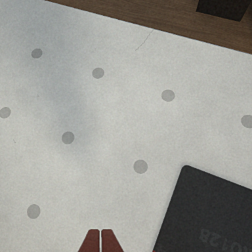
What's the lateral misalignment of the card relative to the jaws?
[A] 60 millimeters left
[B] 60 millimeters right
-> [B] 60 millimeters right
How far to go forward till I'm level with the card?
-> 23 millimeters
